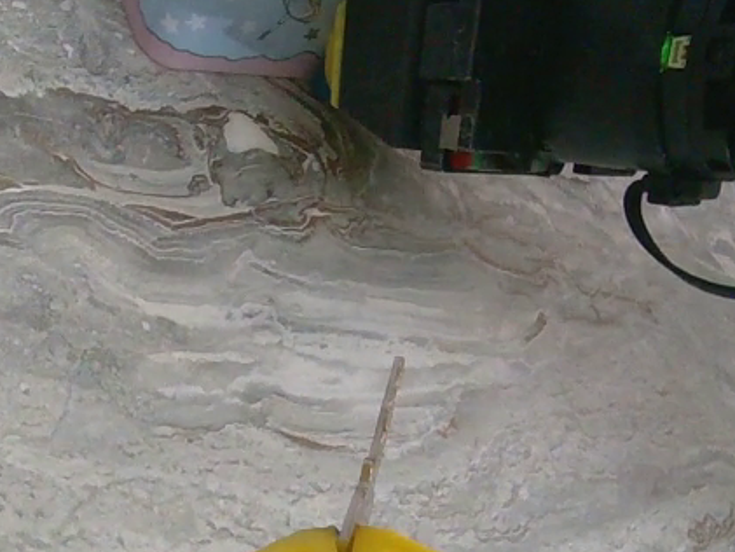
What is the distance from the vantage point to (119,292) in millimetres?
187

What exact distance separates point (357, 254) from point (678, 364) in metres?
0.209

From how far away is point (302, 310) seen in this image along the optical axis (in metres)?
0.226

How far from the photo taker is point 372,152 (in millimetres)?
288

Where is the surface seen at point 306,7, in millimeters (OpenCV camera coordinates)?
(-19, -84, 217)

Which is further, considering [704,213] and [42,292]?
[704,213]

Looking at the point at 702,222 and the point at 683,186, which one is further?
the point at 702,222

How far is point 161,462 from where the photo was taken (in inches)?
6.79

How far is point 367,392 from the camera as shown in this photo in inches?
8.93

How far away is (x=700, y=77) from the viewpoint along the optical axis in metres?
0.153

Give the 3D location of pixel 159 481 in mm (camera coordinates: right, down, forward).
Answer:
(-53, 53, 170)

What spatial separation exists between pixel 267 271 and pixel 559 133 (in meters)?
0.098

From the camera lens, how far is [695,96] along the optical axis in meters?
0.156

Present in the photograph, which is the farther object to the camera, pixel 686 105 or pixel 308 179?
pixel 308 179

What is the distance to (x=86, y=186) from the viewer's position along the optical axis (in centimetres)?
19.6

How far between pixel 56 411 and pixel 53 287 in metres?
0.034

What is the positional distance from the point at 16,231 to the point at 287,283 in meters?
0.085
